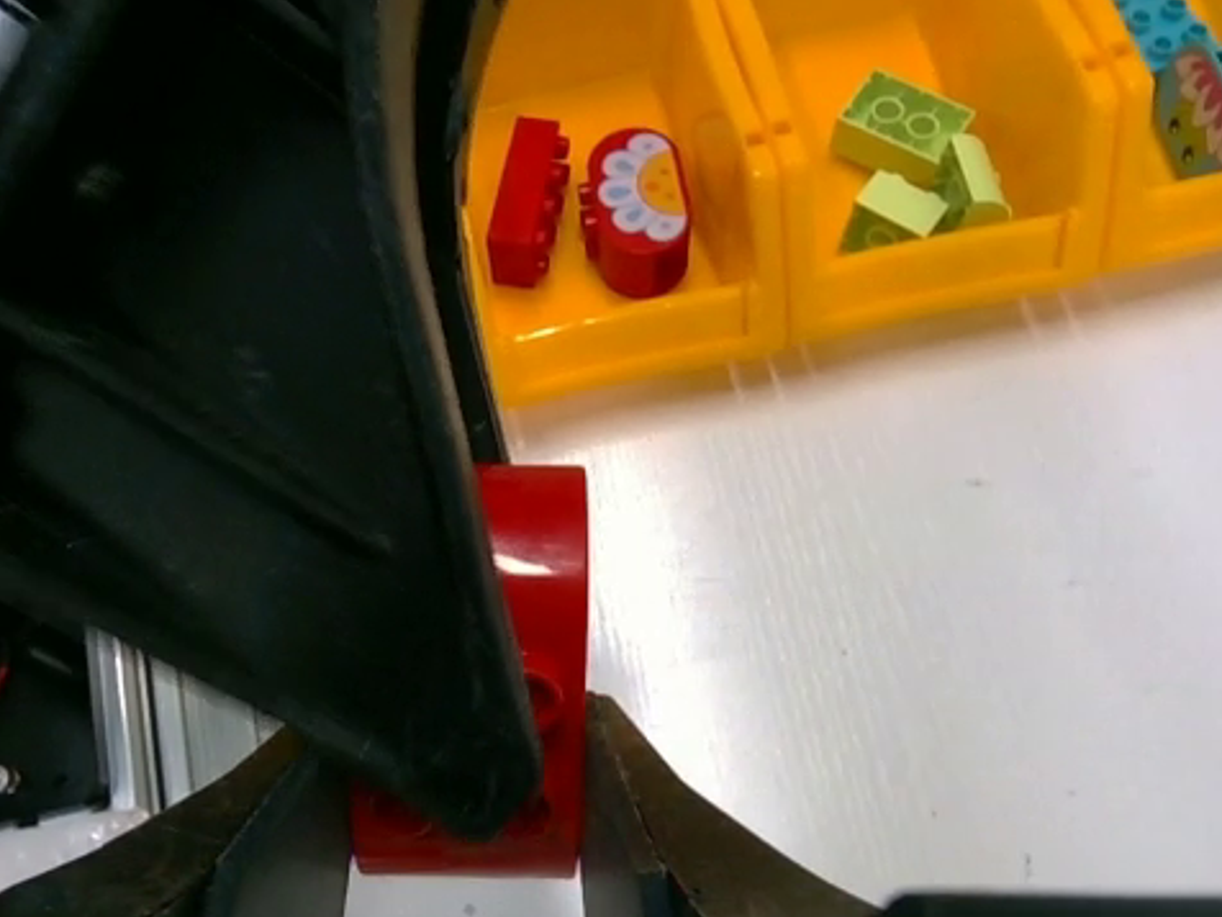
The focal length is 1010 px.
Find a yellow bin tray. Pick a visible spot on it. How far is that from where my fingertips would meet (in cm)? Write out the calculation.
Where the fingertips would meet: pixel (465, 718), depth ≈ 14.9 cm
Yellow bin tray: pixel (999, 44), depth ≈ 39.3 cm
Forward = object depth − fingertip depth = 39.3 − 14.9 = 24.4 cm
Right of the fingertips ≈ 20.1 cm
Down from the fingertips ≈ -23.4 cm
Distance = √(forward² + right² + down²) = √(24.4² + 20.1² + (-23.4)²) = 39.3 cm
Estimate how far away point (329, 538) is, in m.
0.110
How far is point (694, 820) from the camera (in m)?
0.095
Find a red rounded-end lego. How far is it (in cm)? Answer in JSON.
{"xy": [530, 504], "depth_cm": 12.9}
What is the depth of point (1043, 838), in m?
0.349
